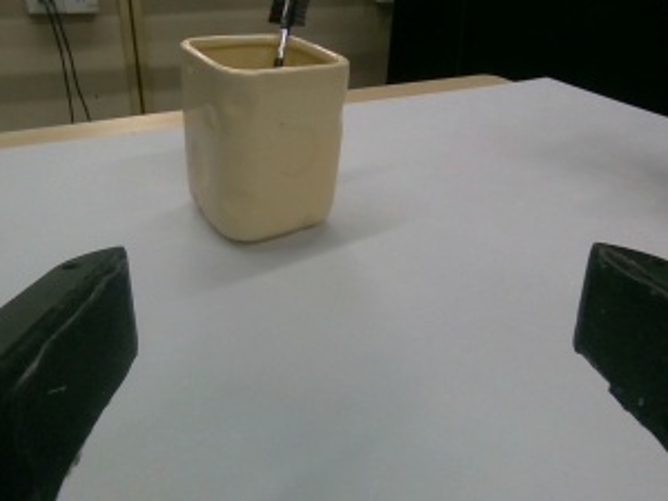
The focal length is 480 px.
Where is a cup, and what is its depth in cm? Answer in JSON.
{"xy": [263, 110], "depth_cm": 25.4}
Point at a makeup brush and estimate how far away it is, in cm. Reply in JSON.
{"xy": [288, 5], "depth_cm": 31.5}
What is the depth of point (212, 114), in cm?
26.2
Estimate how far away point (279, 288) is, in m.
0.27
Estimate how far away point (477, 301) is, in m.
0.27
